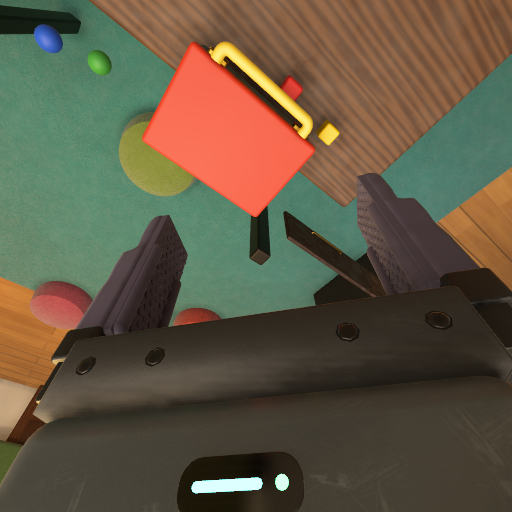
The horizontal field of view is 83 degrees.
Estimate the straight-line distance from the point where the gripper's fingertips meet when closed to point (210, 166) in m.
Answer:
0.430

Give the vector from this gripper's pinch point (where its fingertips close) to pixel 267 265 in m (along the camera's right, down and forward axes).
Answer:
(0.069, 0.080, 1.673)

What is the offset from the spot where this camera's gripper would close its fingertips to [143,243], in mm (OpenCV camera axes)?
(-55, 14, -22)

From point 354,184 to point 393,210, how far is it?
60.6 cm

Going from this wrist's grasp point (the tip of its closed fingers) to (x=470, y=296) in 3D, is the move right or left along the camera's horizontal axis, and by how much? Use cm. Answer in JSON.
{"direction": "right", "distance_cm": 4.7}

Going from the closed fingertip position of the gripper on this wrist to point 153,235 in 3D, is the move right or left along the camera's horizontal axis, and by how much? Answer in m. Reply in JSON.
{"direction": "left", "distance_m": 0.052}

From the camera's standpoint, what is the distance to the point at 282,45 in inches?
20.00

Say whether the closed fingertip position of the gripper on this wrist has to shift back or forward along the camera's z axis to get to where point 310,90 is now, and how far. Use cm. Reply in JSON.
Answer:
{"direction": "forward", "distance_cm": 39.8}

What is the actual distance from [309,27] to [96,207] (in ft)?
4.775

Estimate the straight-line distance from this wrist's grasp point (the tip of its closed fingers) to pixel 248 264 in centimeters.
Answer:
167.1

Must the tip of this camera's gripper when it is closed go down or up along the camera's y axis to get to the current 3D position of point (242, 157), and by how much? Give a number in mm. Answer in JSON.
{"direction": "up", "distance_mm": 163}

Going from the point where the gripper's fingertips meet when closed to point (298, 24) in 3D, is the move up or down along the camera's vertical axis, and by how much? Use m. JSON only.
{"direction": "up", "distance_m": 0.374}

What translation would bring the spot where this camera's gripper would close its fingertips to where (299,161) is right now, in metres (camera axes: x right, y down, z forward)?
(0.077, -0.157, 0.387)

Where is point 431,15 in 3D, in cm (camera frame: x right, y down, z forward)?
(29.4, -40.3, 48.3)

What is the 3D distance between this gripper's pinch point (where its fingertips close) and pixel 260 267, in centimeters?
168.6

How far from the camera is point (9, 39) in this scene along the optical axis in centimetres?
112.7

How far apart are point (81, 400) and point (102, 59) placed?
613mm

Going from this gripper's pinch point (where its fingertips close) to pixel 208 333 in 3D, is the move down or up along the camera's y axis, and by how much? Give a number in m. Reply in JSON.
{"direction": "down", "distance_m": 0.038}

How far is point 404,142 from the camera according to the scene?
60.9 cm

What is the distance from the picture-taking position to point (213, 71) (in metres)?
0.452
